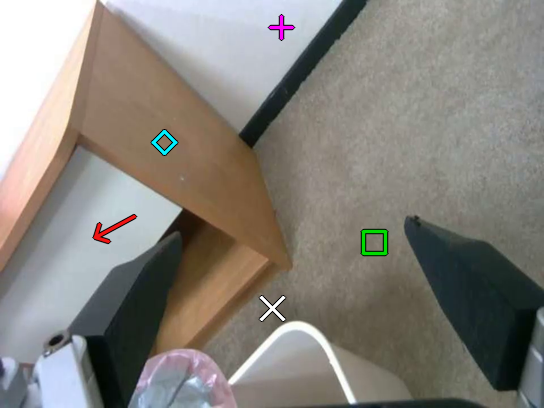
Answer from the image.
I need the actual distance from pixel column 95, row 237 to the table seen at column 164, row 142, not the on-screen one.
Approx. 14.3cm
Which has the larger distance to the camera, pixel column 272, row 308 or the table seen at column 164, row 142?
Pixel column 272, row 308
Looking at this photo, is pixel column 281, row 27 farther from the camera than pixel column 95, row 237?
Yes
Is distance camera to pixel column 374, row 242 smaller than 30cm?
No
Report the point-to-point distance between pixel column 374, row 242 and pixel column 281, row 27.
Approx. 43.8cm
